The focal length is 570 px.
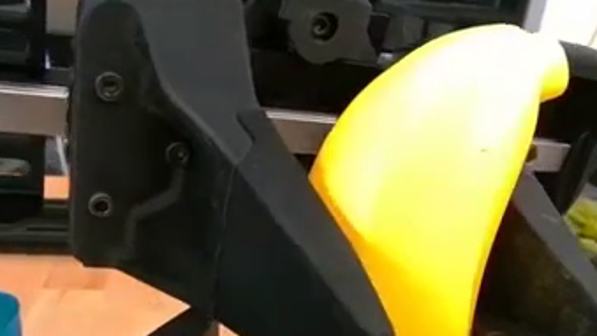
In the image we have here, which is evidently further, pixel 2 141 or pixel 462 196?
pixel 2 141

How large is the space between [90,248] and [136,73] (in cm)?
3.8

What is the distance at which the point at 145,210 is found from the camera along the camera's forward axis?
0.113 metres

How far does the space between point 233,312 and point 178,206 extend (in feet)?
0.084

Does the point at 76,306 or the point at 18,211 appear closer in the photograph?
the point at 18,211

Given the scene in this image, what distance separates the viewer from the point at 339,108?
0.150 meters

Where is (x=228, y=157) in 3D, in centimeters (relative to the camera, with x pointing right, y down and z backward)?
(-1.1, -0.1, -8.7)

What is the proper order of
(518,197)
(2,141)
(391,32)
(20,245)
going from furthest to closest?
(20,245), (391,32), (2,141), (518,197)

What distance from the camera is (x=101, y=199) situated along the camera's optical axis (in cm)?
11.0

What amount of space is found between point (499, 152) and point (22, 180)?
0.352ft

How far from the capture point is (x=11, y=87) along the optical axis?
11.6 centimetres

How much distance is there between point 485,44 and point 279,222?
43 millimetres

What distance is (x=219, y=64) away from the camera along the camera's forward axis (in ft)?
0.330

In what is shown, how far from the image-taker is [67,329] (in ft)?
1.179

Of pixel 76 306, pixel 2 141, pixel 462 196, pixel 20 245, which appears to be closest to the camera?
pixel 462 196

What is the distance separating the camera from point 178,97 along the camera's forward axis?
0.307ft

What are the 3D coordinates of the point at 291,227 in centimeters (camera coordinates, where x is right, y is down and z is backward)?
(-0.1, 0.9, -8.1)

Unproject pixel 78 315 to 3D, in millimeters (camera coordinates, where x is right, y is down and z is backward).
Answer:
(-150, 100, -374)

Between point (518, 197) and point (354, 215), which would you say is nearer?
point (354, 215)

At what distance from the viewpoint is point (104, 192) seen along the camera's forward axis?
0.361 feet

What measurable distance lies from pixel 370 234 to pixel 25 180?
9.2 centimetres

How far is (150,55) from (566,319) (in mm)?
82

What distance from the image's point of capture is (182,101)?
0.306 ft
